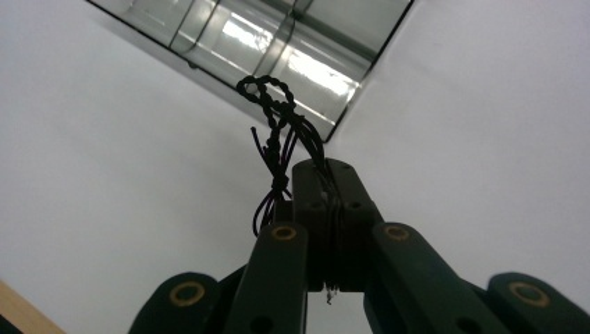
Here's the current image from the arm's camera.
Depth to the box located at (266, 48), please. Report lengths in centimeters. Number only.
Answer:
20.9
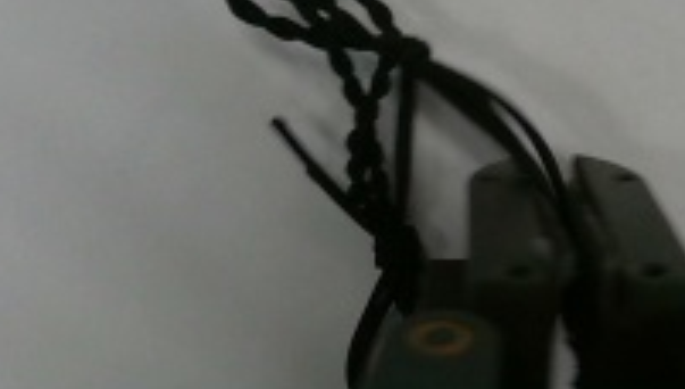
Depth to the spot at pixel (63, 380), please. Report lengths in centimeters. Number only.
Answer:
13.1
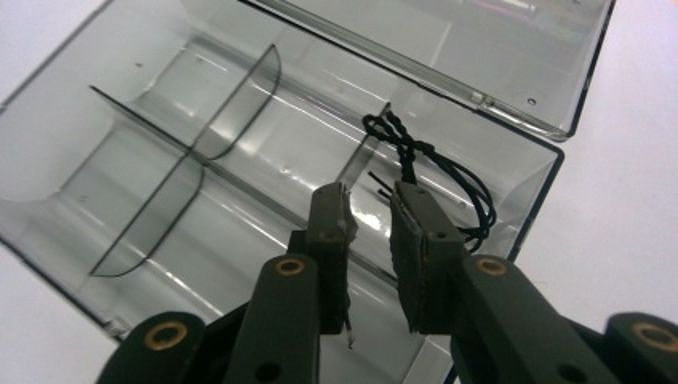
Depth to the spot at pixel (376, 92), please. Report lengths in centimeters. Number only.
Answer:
16.9
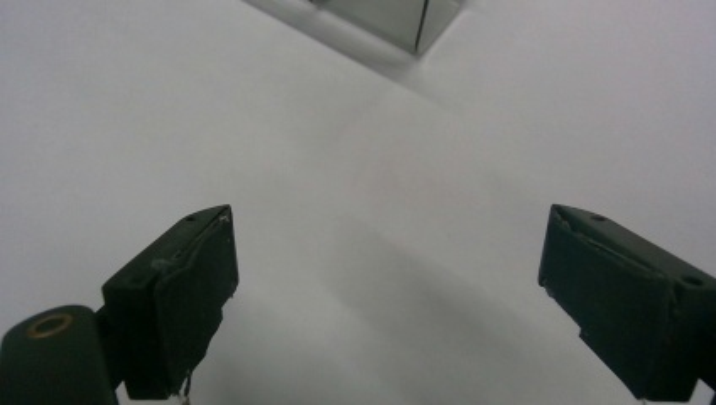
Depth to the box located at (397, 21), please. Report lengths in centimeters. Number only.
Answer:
18.1
